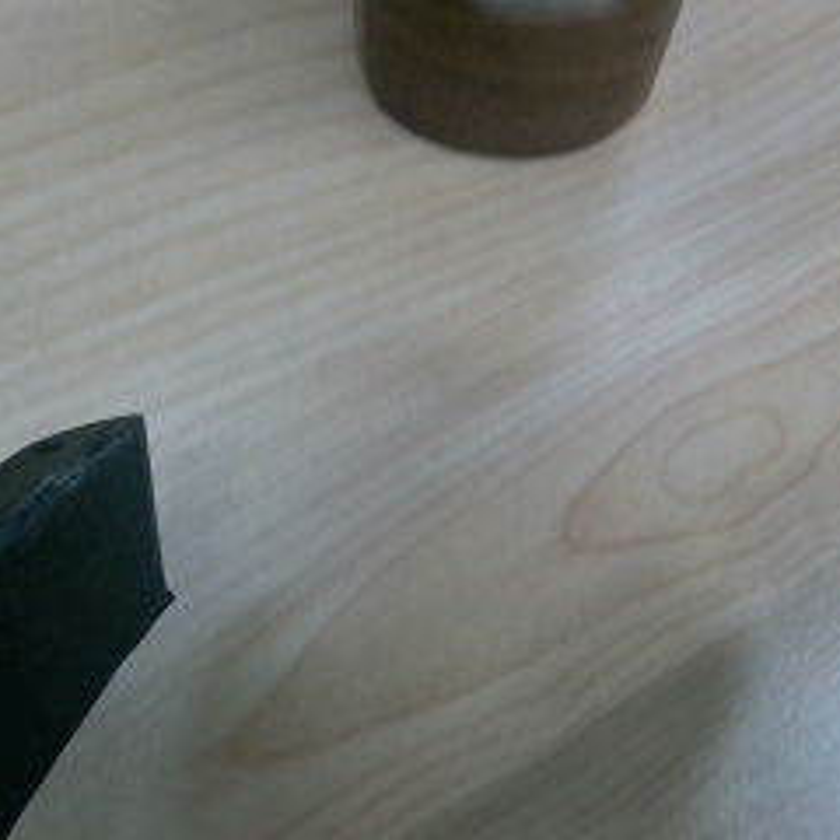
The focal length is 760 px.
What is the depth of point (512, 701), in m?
0.108
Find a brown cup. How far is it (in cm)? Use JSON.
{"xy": [512, 78], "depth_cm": 13.7}
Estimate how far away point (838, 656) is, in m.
0.114
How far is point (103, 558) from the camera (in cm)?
7.3
